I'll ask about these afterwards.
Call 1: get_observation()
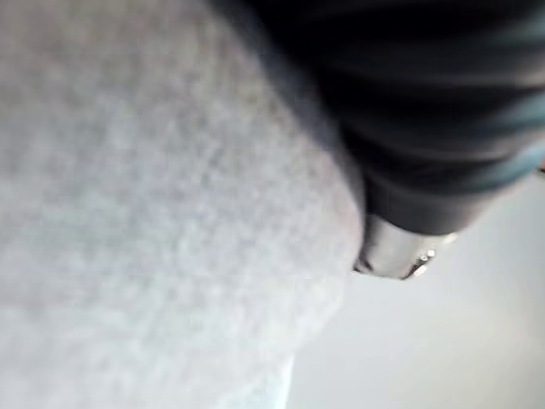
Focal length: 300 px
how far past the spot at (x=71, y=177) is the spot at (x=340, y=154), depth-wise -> 0.025 meters
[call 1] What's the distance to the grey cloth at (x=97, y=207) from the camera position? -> 0.041 meters
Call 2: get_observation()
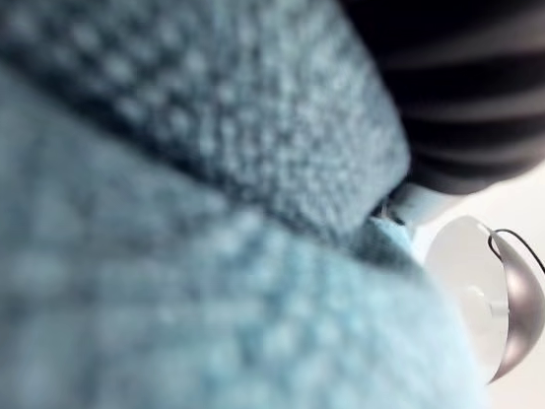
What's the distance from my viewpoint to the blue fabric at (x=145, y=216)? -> 0.084 meters
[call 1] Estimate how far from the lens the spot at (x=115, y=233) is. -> 0.042 meters
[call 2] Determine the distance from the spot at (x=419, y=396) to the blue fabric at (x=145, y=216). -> 0.077 meters
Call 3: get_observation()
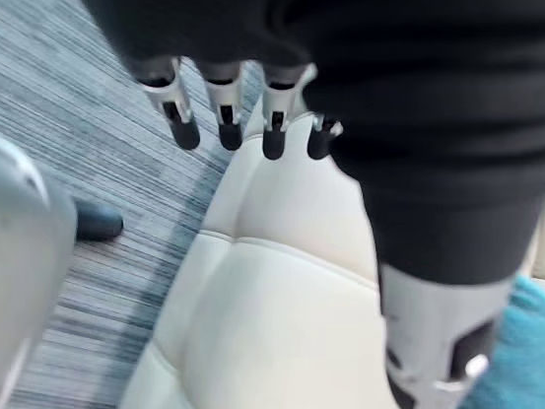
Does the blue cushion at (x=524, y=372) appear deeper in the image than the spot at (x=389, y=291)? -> Yes
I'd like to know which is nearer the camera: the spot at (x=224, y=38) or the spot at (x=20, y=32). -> The spot at (x=224, y=38)
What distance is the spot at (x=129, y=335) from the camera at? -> 0.555 meters
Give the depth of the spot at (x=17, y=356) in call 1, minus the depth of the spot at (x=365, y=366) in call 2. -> -0.040 meters
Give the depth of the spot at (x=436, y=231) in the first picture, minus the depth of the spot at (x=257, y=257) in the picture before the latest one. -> -0.029 meters
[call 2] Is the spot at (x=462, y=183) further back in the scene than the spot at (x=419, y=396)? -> Yes
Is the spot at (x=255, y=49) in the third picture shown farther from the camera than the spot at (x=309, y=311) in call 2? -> No
